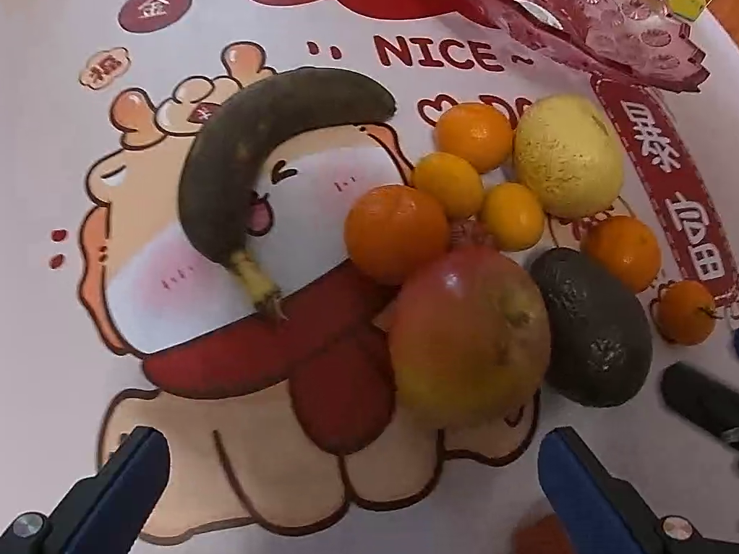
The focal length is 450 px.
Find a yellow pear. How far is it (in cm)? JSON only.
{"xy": [565, 155], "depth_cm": 18.3}
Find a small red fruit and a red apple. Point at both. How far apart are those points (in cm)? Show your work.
Small red fruit: pixel (547, 549), depth ≈ 15.7 cm
Red apple: pixel (467, 337), depth ≈ 13.9 cm
Gap in the image plane ≈ 10.6 cm
Depth gap = 15.7 - 13.9 = 1.8 cm
Straight-line distance = sqrt(gap in the image plane^2 + depth gap^2) = sqrt(10.6^2 + 1.8^2) = 10.8 cm
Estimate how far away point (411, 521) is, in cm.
17.7
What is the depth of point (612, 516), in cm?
7.1
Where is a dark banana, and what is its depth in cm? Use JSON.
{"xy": [250, 149], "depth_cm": 19.1}
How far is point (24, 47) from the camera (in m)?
0.222
